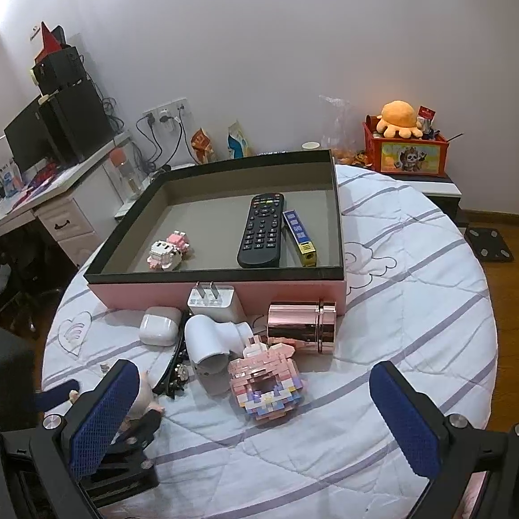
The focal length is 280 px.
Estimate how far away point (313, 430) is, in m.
0.177
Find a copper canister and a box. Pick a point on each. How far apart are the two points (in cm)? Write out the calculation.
Copper canister: at (308, 322), depth: about 19.9 cm
Box: at (204, 201), depth: about 42.3 cm
Difference across the image: about 20.0 cm
Depth difference = 42.3 - 19.9 = 22.4 cm
Straight-line distance = sqrt(difference across the image^2 + depth difference^2) = sqrt(20.0^2 + 22.4^2) = 30.0 cm
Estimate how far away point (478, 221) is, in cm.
116.2
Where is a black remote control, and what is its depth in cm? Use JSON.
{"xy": [258, 250], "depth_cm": 28.7}
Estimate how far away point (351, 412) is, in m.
0.179
